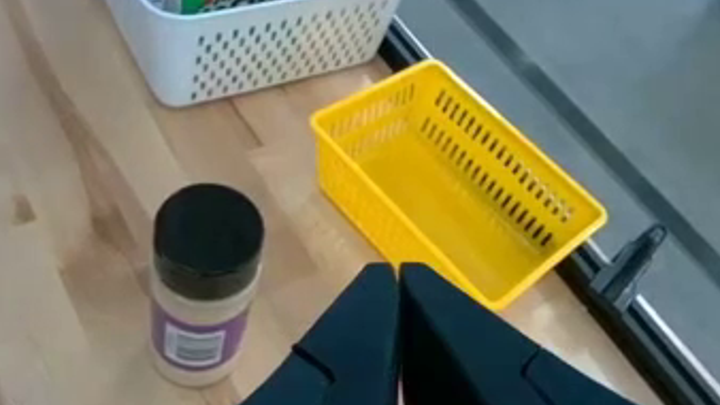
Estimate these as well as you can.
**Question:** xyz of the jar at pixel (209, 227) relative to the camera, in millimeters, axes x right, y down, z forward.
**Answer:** -54, 17, 280

